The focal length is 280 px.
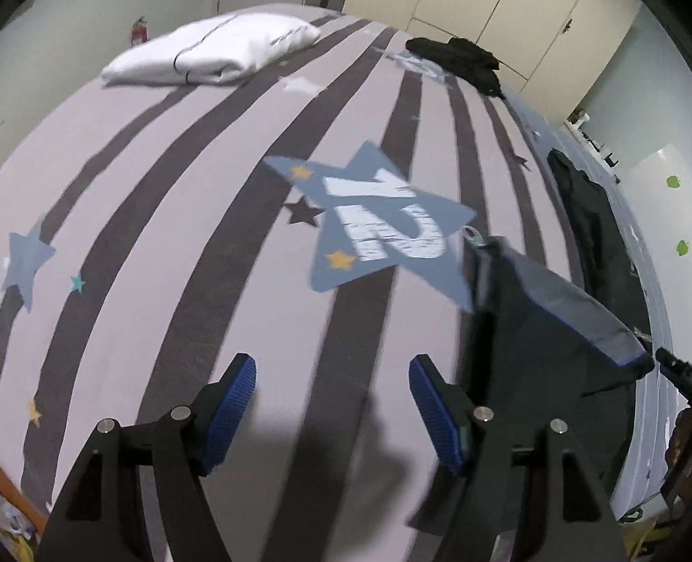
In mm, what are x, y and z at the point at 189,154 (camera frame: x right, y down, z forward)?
(-139, -115, 204)

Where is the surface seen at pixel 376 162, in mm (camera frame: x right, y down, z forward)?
(31, -117, 258)

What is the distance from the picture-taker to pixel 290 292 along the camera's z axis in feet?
0.57

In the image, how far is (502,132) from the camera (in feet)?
1.42

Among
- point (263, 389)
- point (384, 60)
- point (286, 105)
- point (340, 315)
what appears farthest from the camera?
point (384, 60)

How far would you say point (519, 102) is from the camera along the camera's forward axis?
26.90 inches

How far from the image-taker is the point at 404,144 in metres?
0.29

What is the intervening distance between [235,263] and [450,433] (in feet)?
0.51

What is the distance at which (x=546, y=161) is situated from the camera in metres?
0.45

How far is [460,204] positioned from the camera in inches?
10.33

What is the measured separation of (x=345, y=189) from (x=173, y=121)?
204 millimetres

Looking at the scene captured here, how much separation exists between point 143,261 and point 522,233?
0.37 metres

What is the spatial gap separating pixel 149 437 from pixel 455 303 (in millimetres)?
206

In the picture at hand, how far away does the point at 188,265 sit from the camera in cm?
16.3

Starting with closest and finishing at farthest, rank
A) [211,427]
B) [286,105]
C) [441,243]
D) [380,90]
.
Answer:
[211,427], [441,243], [286,105], [380,90]

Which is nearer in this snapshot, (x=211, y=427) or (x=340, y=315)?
(x=211, y=427)

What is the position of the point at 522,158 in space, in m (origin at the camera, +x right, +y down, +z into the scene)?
(0.326, -0.224, 0.402)

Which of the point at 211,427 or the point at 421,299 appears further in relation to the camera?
the point at 421,299

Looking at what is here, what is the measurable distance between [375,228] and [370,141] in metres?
0.12

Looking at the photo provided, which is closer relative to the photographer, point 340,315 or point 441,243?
point 340,315

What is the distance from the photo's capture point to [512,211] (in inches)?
11.64

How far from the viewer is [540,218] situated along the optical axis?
31.8 cm

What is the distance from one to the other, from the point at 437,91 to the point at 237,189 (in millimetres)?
460
